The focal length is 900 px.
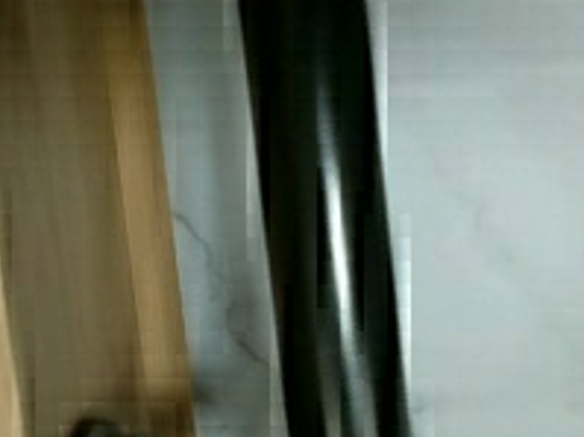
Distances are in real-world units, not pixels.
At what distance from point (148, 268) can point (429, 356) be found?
0.078m

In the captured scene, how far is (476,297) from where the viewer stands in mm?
237

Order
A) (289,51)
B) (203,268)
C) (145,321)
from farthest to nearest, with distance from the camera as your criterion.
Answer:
(203,268), (145,321), (289,51)

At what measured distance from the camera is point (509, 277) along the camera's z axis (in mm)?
237

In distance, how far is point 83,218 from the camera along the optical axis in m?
0.172

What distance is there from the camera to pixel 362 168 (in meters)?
0.147

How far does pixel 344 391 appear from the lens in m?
0.149

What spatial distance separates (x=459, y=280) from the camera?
0.778 ft

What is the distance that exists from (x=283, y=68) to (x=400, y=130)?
0.306ft

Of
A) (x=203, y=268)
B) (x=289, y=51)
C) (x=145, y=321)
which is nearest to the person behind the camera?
(x=289, y=51)

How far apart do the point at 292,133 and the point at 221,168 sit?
0.290 feet

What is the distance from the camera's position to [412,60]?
0.758 ft

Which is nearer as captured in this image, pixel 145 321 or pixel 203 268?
pixel 145 321

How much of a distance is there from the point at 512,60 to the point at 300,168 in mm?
105

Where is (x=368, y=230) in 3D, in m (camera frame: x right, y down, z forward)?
(0.012, 0.002, 0.148)

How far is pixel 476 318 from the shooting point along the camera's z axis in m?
0.238

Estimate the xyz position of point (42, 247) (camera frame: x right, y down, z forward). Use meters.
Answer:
(-0.040, 0.005, 0.146)

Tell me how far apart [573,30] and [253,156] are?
8.6 centimetres

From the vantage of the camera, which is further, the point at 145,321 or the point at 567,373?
the point at 567,373

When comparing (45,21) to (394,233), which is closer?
(45,21)

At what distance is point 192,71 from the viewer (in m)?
0.230

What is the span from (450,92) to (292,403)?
108 mm

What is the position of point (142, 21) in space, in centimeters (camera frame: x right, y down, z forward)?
(-3.7, -4.9, 22.4)
